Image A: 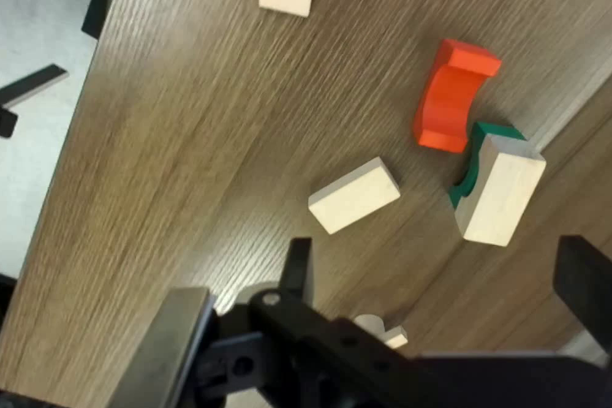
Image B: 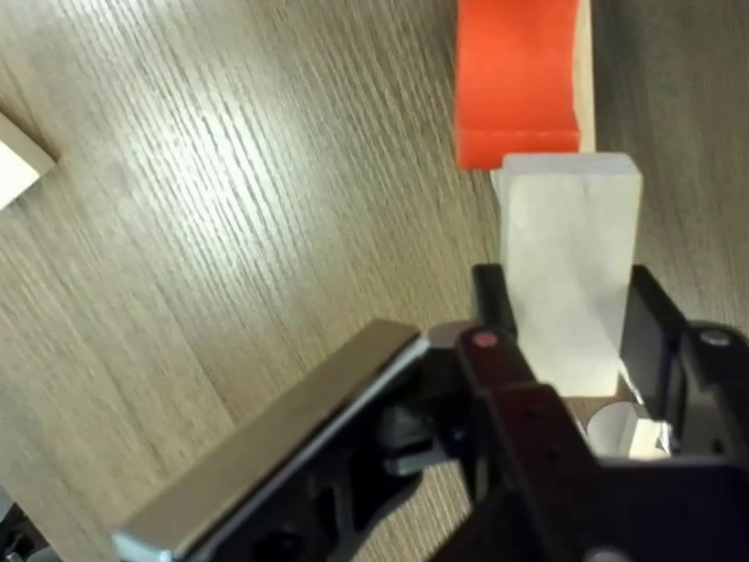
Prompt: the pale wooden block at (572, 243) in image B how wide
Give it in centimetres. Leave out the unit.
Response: 3

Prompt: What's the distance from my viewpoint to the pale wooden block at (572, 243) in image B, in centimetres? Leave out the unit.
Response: 15

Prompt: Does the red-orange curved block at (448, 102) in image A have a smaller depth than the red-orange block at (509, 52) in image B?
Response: no

